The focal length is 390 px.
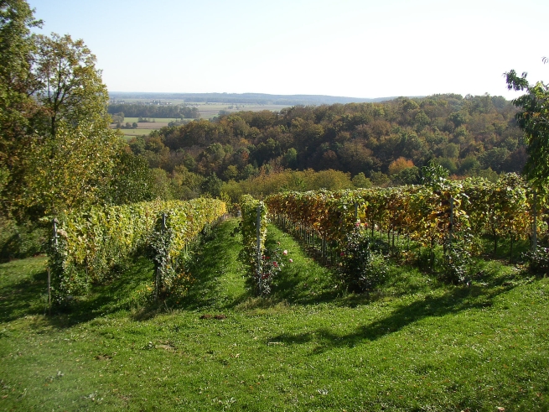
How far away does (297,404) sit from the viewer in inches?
200

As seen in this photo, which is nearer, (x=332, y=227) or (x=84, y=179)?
(x=332, y=227)

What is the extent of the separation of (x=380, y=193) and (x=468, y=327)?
9515 millimetres

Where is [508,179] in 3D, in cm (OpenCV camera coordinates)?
(809, -93, 1348)

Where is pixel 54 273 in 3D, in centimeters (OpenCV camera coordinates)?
(-610, 186, 1080)

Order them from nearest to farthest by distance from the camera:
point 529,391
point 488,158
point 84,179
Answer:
point 529,391
point 84,179
point 488,158

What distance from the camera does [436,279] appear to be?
33.6 feet

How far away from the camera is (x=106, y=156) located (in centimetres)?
1902

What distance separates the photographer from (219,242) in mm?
19203

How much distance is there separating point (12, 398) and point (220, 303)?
530 cm

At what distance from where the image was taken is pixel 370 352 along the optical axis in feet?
20.8

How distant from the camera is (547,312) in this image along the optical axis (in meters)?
7.14

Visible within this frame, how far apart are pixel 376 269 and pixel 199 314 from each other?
187 inches

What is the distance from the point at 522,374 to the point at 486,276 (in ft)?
18.5

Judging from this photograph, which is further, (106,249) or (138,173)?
(138,173)

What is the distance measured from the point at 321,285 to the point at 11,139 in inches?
730

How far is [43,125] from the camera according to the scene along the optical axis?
22484 mm

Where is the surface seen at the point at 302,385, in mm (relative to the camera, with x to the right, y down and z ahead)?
(405, 2551, 5547)

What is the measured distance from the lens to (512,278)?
9680 millimetres

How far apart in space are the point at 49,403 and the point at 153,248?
535 centimetres

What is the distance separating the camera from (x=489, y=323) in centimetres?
701

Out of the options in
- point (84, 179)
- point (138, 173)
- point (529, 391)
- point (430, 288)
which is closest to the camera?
point (529, 391)

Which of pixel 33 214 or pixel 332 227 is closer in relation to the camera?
pixel 332 227
